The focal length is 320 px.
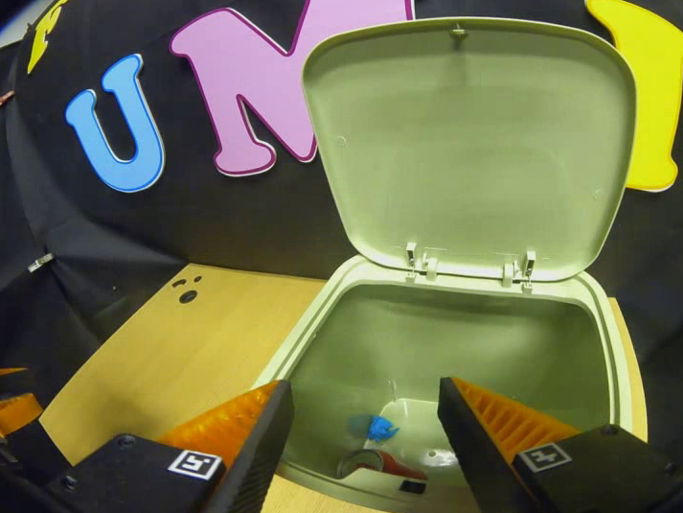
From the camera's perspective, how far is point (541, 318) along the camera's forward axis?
8.37 inches

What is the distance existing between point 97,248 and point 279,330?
705mm

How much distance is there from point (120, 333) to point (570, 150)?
0.95 metres

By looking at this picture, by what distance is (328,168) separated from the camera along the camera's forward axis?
8.24 inches

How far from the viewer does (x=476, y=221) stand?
19.2 cm

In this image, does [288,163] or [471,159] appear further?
[288,163]

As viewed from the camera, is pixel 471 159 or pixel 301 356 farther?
pixel 301 356

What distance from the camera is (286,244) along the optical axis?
0.59 metres

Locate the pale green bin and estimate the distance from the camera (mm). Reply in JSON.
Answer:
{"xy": [588, 325], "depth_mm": 154}

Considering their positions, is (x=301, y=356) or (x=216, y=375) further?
(x=216, y=375)

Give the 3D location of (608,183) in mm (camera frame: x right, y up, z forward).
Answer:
(155, 50, 124)

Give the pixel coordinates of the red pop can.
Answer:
(372,464)

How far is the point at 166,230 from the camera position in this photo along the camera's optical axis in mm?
672

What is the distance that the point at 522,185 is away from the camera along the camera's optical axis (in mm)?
158

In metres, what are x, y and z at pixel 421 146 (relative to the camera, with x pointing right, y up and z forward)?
(0.047, 0.075, 0.170)

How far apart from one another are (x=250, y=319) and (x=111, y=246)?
575mm

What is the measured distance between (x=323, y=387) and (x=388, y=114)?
227mm

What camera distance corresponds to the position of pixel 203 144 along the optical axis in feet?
1.41

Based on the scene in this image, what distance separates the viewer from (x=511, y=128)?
0.14m

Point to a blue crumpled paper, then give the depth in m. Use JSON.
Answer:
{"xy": [377, 428], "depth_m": 0.330}
